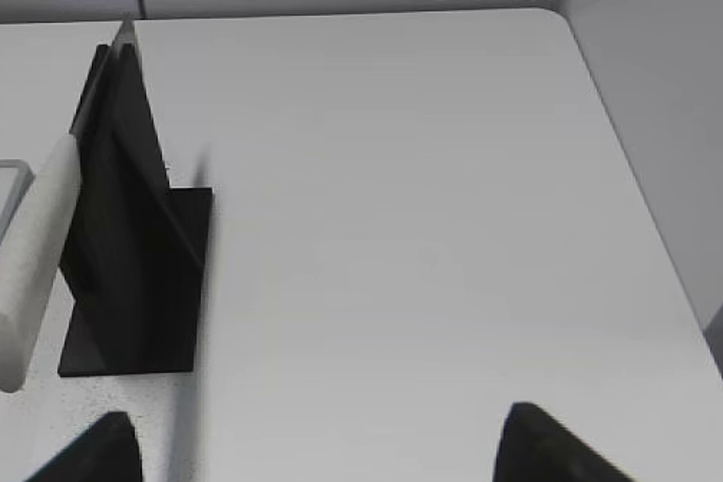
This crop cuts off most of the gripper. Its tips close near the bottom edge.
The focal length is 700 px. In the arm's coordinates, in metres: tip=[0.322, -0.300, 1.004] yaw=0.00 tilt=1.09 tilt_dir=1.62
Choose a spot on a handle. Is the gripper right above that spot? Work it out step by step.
Handle: at (27, 258)
Where the gripper would land: below the picture
Gap right in the picture ≈ -0.117 m
Gap up in the picture ≈ 0.132 m
Picture right, in the arm's axes = (cos(yaw), sin(yaw)) = (cos(0.00), sin(0.00)) = (1.000, 0.000)
Picture up, in the arm's axes = (-sin(yaw), cos(yaw)) = (0.000, 1.000)
Move = gap right * picture right + gap up * picture up = -0.117 * (1.000, 0.000) + 0.132 * (0.000, 1.000) = (-0.117, 0.132) m
Goal = tip + move = (0.322, -0.300) + (-0.117, 0.132) = (0.205, -0.168) m
Length of the move = sqrt((-0.117)^2 + 0.132^2) = 0.176 m
Lined up (within 0.02 m)? 0.176 >= 0.02, so no
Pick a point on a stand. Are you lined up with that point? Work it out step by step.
Stand: at (139, 273)
Where the gripper would land: below the picture
Gap right in the picture ≈ -0.116 m
Gap up in the picture ≈ 0.220 m
Picture right, in the arm's axes = (cos(yaw), sin(yaw)) = (cos(0.00), sin(0.00)) = (1.000, 0.000)
Picture up, in the arm's axes = (-sin(yaw), cos(yaw)) = (0.000, 1.000)
Move = gap right * picture right + gap up * picture up = -0.116 * (1.000, 0.000) + 0.220 * (0.000, 1.000) = (-0.116, 0.220) m
Goal = tip + move = (0.322, -0.300) + (-0.116, 0.220) = (0.206, -0.080) m
Length of the move = sqrt((-0.116)^2 + 0.220^2) = 0.249 m
Lined up (within 0.02 m)? 0.249 >= 0.02, so no
